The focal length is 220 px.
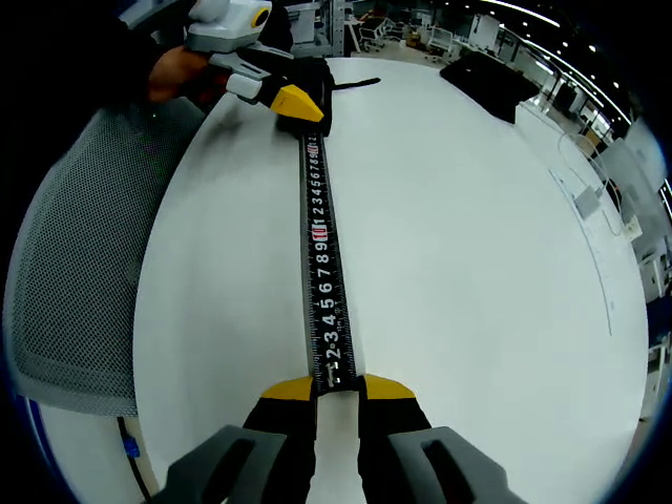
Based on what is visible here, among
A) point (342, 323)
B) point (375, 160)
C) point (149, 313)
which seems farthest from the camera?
point (375, 160)

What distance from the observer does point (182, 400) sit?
4.47 inches

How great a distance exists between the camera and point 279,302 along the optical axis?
143 mm

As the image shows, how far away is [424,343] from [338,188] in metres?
0.138

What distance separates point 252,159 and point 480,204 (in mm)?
230

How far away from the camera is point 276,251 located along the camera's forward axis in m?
0.158

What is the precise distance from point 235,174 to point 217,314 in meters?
0.135

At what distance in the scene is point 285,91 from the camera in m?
0.148

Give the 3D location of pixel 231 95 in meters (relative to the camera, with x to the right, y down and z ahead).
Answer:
(-0.197, -0.316, 0.284)

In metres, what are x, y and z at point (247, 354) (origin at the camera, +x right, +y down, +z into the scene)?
(-0.060, 0.058, 0.130)

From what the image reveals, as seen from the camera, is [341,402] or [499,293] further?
[499,293]

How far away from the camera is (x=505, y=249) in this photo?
0.517 feet

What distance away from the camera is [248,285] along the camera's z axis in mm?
148

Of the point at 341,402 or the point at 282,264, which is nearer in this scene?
the point at 341,402

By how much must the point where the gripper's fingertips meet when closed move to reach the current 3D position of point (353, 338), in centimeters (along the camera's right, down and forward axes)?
(0.5, -1.6, 0.9)

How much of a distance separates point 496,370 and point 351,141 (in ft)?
0.809

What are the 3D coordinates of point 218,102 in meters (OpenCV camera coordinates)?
(-0.215, -0.295, 0.276)

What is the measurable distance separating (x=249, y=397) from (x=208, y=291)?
82 millimetres

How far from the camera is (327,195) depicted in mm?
156

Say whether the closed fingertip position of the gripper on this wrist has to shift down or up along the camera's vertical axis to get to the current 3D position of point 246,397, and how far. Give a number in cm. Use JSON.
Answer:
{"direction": "down", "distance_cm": 2.4}

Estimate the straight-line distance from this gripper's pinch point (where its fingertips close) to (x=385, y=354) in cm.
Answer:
2.7

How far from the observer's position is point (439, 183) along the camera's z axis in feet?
0.600

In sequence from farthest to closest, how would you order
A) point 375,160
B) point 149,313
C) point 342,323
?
point 375,160 > point 149,313 > point 342,323

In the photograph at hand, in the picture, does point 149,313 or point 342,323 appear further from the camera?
point 149,313

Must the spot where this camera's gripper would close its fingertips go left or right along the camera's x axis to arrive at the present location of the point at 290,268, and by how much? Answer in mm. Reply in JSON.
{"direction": "left", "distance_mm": 37}

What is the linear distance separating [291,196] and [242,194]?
4.8 centimetres

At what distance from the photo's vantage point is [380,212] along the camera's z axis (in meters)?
0.170
